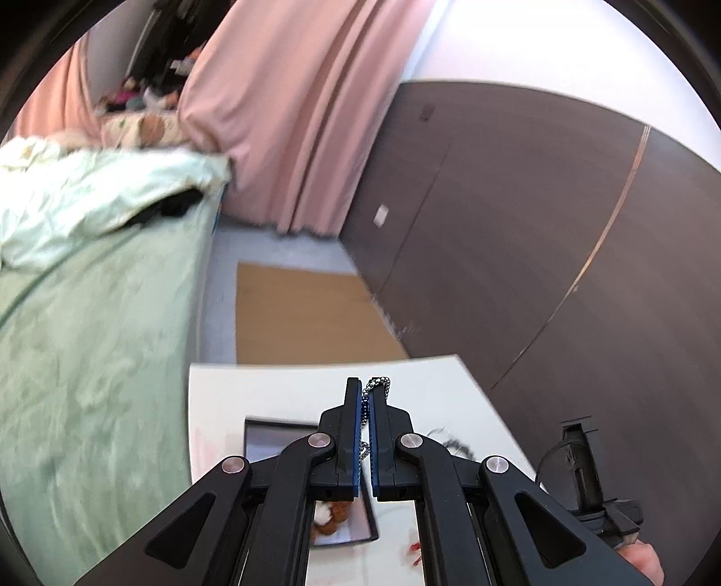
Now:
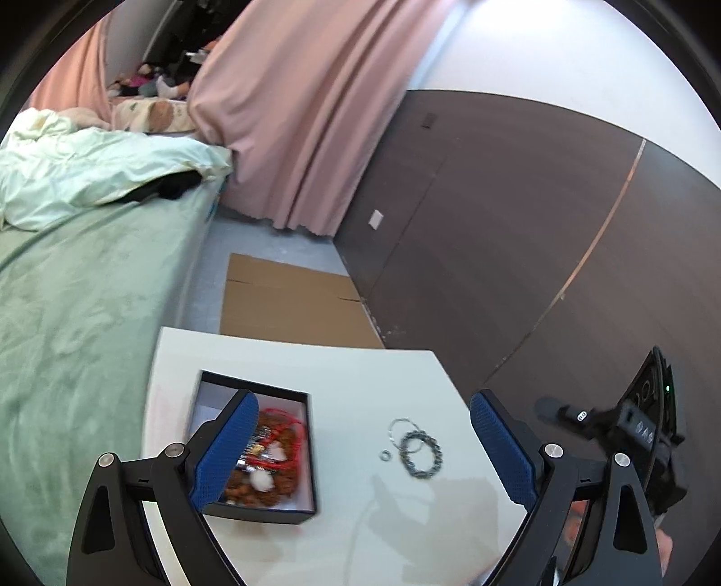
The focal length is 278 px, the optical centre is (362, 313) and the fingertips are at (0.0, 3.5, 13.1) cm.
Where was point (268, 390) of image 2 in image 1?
[314, 427]
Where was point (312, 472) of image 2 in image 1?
[367, 499]
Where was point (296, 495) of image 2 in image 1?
[352, 523]
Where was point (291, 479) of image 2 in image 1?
[345, 509]
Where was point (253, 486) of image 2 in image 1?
[315, 521]
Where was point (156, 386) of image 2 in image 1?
[195, 429]
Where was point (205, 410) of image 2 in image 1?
[253, 449]
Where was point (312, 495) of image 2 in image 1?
[368, 521]
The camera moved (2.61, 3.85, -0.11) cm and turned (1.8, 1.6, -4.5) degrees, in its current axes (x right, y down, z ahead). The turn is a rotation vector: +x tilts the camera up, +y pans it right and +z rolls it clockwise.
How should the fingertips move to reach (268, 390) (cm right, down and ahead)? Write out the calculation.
Match in image 1: (314, 427)
Lens distortion: too large to triangulate
Depth ≈ 23.6 cm
Right of the camera ≈ -8.6 cm
Down from the camera ≈ 7.0 cm
From the fingertips = (right, down, depth) − fingertips = (-8.6, 7.0, 23.6) − (0.0, 3.5, 13.1) = (-8.6, 3.5, 10.5) cm
Between the fingers? no
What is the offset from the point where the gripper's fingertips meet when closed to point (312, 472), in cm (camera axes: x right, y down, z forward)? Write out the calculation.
Match in image 1: (367, 499)
Lens distortion: too large to triangulate
Depth ≈ 19.0 cm
Right of the camera ≈ -3.9 cm
Down from the camera ≈ 12.4 cm
From the fingertips = (right, down, depth) − fingertips = (-3.9, 12.4, 19.0) − (0.0, 3.5, 13.1) = (-3.9, 8.9, 5.9) cm
Between the fingers? no
